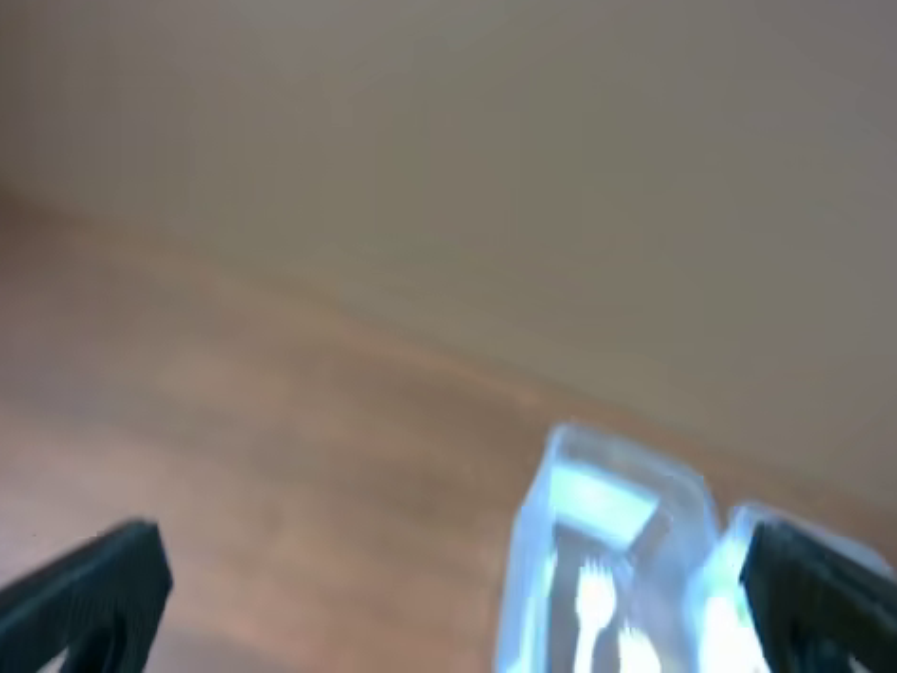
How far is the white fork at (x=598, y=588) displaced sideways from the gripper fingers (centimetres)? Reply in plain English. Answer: The lateral shift required before the jaws line up with the white fork at (x=598, y=588) is 10.6 cm to the right.
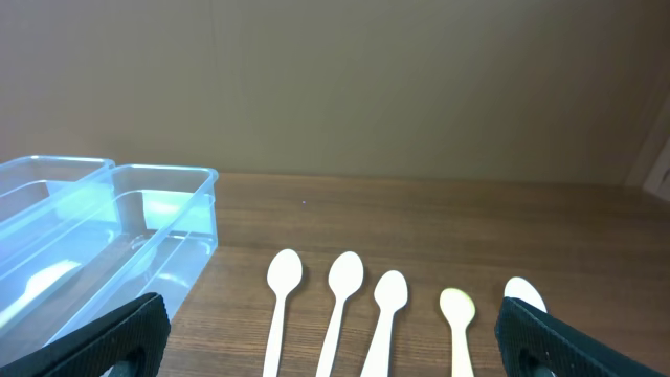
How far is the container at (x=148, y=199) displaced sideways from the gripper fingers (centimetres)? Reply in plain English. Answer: The lateral shift required before the jaws line up with the container at (x=148, y=199) is 23.3 cm to the left.
